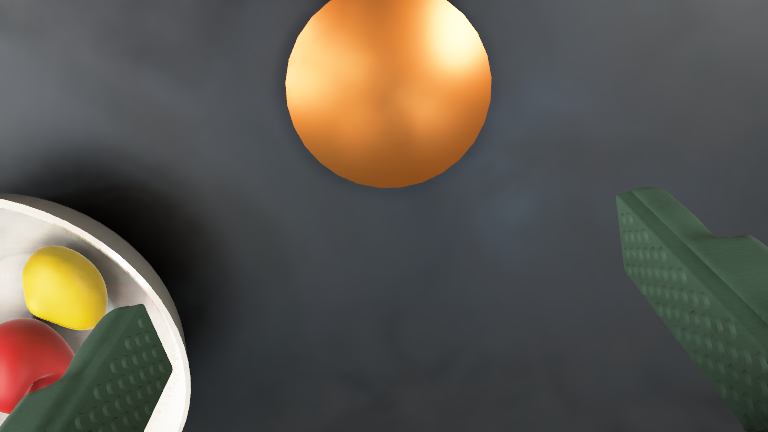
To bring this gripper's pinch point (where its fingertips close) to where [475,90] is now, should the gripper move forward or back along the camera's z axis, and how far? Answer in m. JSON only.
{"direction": "forward", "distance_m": 0.128}

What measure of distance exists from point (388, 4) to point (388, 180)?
0.077m

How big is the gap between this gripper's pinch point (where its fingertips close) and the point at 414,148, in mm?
143

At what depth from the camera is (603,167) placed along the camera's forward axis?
31.0 cm

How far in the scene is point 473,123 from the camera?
0.287 metres

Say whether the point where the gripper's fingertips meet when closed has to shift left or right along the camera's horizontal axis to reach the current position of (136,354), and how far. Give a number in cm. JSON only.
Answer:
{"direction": "left", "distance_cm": 5.4}

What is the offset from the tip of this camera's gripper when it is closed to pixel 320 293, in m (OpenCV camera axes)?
(-0.033, 0.024, 0.183)

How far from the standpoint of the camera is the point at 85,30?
11.11 inches

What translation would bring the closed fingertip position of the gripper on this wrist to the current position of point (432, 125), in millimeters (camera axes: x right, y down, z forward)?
(21, -56, 129)

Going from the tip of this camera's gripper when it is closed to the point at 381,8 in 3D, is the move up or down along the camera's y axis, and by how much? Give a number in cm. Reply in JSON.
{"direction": "up", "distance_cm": 10.2}

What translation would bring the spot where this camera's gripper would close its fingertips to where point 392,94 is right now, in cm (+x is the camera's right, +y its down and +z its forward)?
(0.4, -6.8, 12.3)

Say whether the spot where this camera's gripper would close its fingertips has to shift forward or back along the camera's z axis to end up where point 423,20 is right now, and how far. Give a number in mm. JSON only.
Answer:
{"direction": "forward", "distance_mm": 115}

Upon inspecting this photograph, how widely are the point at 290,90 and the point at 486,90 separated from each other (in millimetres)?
85

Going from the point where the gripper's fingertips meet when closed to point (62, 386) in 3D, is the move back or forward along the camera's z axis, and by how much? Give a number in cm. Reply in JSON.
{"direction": "back", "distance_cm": 2.8}

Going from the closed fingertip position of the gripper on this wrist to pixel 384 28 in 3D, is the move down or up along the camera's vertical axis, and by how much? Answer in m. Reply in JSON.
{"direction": "up", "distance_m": 0.094}

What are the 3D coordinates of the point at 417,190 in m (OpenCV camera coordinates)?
(0.016, -0.012, 0.313)

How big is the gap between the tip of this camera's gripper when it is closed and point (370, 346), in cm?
20.4

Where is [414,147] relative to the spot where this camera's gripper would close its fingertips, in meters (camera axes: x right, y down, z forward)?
(0.014, -0.047, 0.134)

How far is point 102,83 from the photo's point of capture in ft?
0.956
